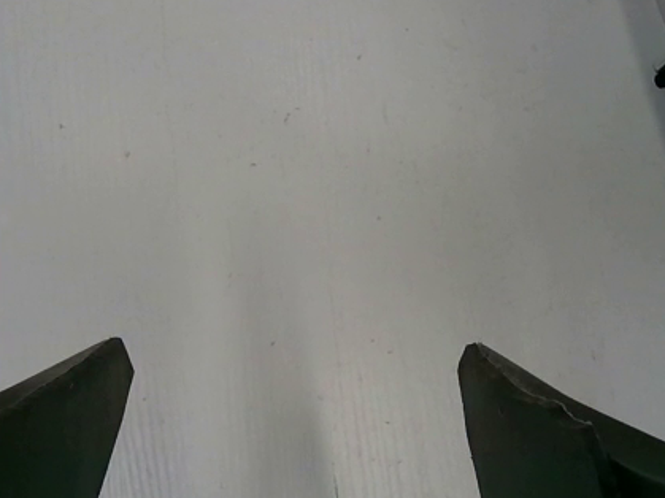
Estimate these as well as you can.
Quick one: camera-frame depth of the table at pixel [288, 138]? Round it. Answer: 34 cm
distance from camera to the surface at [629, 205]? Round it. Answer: 35 cm
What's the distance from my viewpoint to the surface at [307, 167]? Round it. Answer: 33 cm
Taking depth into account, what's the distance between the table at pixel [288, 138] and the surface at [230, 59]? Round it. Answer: 6 cm
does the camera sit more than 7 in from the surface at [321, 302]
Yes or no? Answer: yes
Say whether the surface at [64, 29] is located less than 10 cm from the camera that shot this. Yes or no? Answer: no
